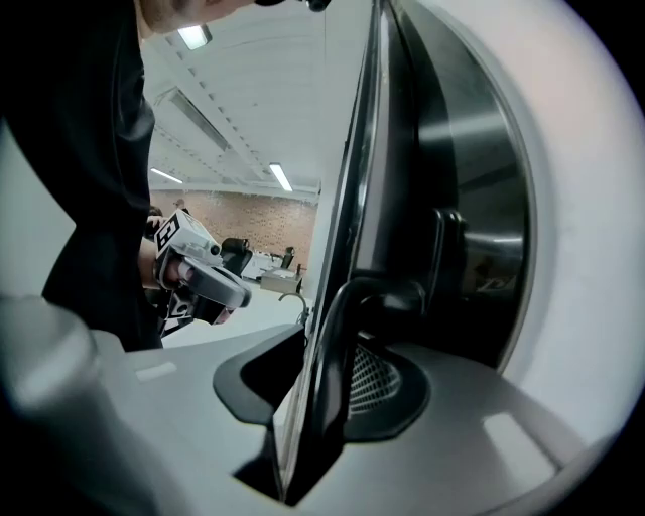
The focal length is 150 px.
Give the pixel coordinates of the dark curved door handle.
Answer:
(348, 324)

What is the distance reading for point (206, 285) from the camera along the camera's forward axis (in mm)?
158

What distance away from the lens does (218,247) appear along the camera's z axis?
9.49 inches
